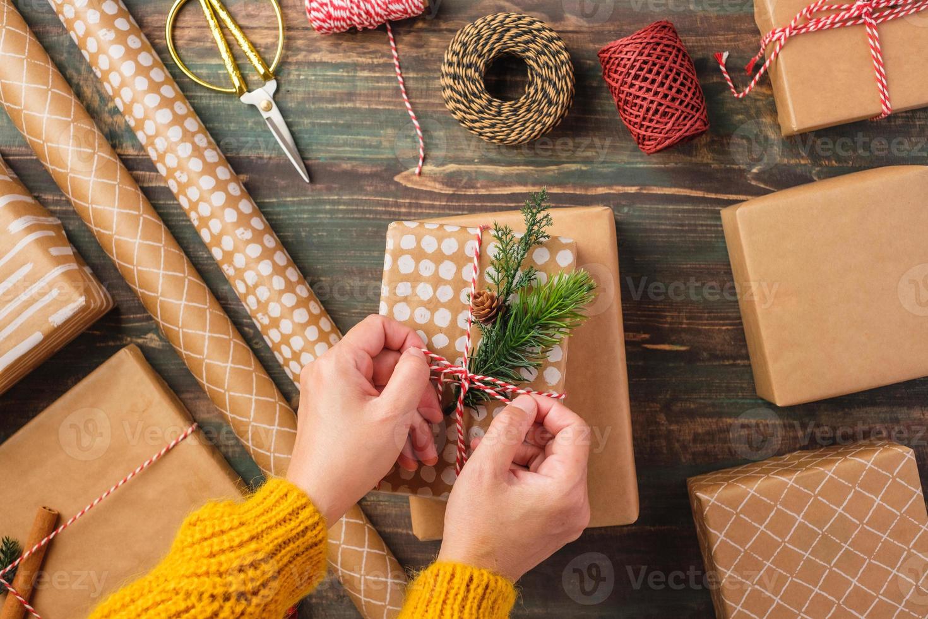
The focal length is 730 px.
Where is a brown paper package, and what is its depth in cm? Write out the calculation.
Location: (582, 374)
Opposite edges: (590, 524), (593, 207)
Span in pixels = √((593 - 590)² + (524 - 207)²) = 317 px
True span ≈ 22.7 cm
Depth = focal length · true span / span in pixels = 730 · 22.7 / 317 = 52.3 cm
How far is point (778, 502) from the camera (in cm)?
52.1
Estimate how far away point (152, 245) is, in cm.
56.4
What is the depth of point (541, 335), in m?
0.447
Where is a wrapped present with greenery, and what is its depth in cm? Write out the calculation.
Location: (483, 322)
Opposite edges: (436, 494), (533, 194)
Span in pixels = √((533 - 436)² + (494 - 194)²) = 315 px
True span ≈ 20.3 cm
Depth = focal length · true span / span in pixels = 730 · 20.3 / 315 = 47.0 cm
